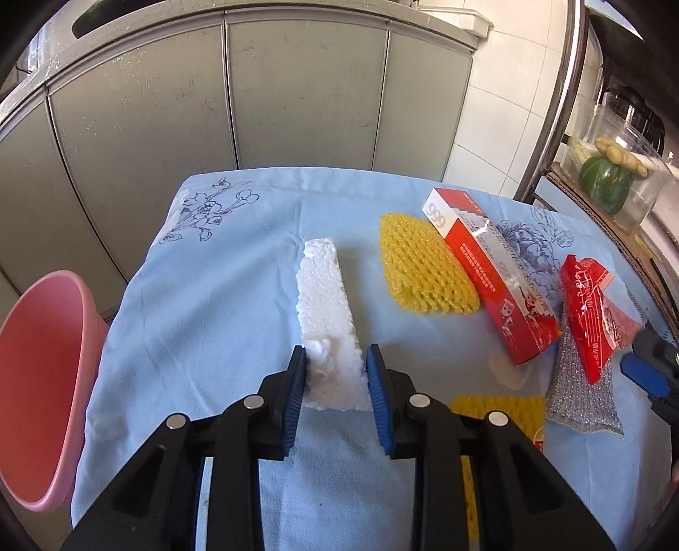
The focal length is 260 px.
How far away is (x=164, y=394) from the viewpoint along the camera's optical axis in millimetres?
107

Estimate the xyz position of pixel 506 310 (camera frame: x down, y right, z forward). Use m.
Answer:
(0.013, 0.101, 0.133)

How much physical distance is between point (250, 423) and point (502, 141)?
966mm

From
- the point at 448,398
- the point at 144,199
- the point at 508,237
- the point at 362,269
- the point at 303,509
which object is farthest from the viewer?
the point at 144,199

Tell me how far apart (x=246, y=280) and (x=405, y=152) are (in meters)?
0.794

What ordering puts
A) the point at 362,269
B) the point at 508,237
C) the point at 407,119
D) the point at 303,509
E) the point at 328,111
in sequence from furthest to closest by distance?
the point at 407,119
the point at 328,111
the point at 508,237
the point at 362,269
the point at 303,509

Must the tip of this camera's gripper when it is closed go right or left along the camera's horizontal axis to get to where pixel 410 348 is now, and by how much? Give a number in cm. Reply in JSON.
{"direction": "right", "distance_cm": 4.1}

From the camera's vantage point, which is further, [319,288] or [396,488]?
[319,288]

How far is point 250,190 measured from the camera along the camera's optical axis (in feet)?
0.645

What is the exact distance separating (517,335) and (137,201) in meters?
0.681

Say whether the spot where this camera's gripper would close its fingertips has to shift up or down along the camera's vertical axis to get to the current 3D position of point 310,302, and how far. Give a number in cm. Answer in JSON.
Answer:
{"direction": "up", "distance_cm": 2.7}

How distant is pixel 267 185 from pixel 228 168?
0.417 metres

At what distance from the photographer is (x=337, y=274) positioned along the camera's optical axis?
0.483 ft

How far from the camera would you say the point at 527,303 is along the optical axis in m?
0.127

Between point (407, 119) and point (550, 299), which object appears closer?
point (550, 299)

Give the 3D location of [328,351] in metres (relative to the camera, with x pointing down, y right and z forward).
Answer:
(0.029, -0.004, 0.119)

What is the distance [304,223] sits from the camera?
0.188 m

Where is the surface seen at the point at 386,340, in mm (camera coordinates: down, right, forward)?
(29, 27, 141)

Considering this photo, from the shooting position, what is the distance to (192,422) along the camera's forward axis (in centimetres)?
6.9

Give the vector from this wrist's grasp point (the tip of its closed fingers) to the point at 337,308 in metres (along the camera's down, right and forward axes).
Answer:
(-0.024, 0.000, 0.005)

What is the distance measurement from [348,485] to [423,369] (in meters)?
0.071

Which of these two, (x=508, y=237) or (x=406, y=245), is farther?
(x=508, y=237)

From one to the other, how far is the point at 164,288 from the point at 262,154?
0.516 metres

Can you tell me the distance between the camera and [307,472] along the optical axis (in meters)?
0.096

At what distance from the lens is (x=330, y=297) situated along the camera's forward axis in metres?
0.139

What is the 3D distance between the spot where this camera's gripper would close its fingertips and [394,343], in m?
0.033

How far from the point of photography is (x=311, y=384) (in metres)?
0.114
